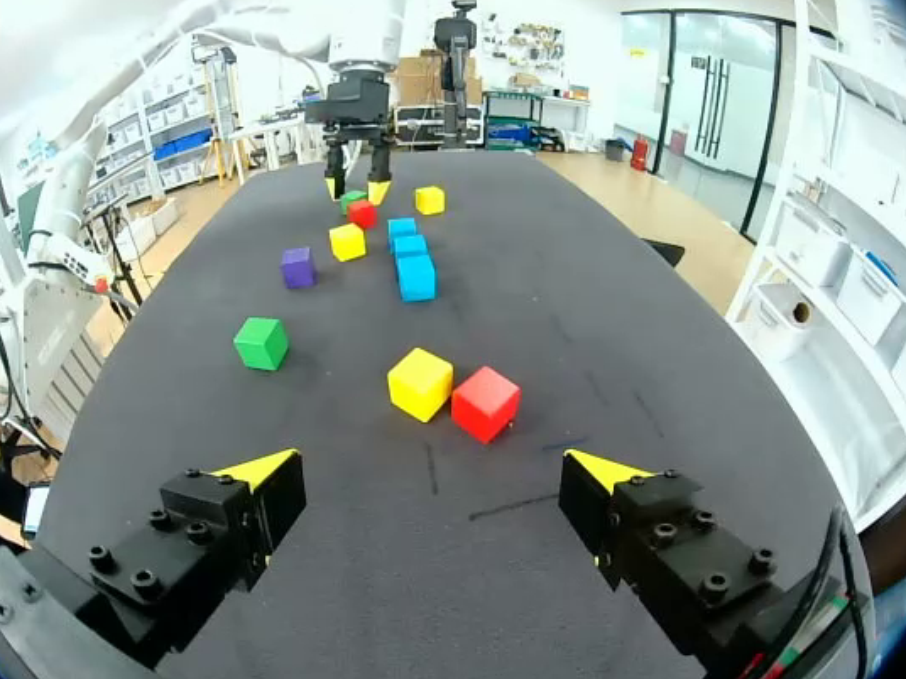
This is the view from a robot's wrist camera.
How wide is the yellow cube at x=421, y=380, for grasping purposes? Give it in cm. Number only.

3.9

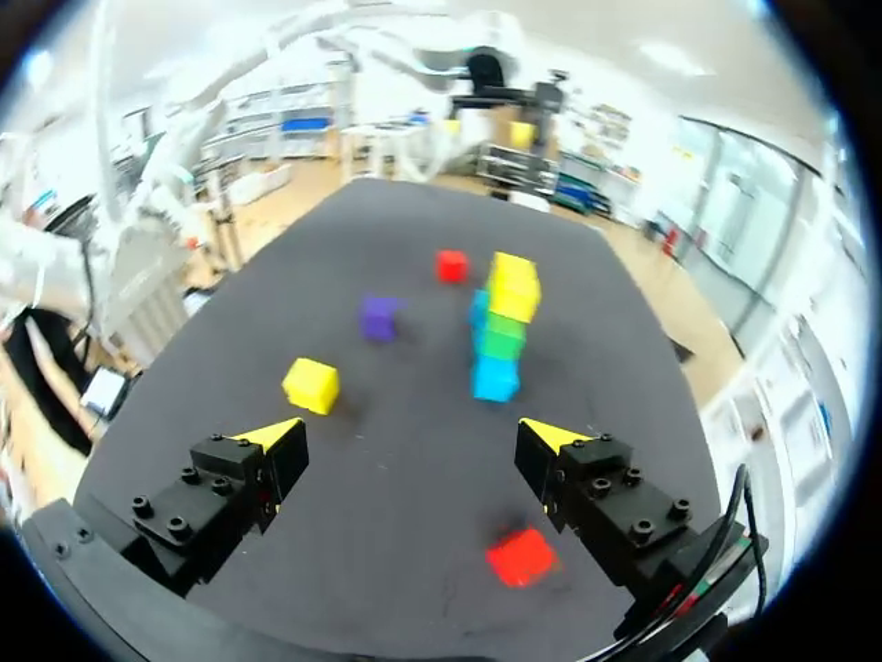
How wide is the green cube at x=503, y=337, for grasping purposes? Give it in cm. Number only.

3.6

